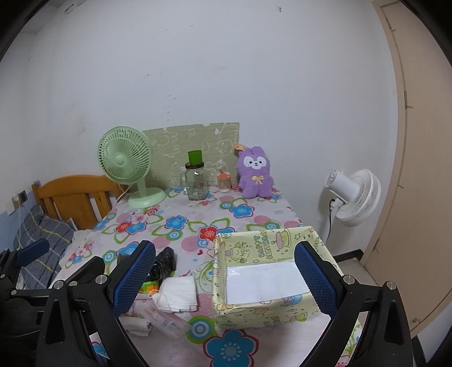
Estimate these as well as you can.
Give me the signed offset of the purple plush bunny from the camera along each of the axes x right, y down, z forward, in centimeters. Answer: 11.3, -11.6, 66.6
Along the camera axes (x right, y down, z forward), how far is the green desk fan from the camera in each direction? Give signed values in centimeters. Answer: -32.8, -13.6, 49.4
